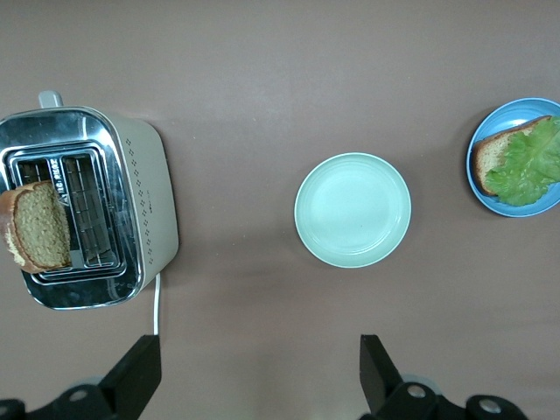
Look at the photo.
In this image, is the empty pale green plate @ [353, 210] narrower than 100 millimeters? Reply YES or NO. NO
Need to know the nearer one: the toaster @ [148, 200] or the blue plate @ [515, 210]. The toaster
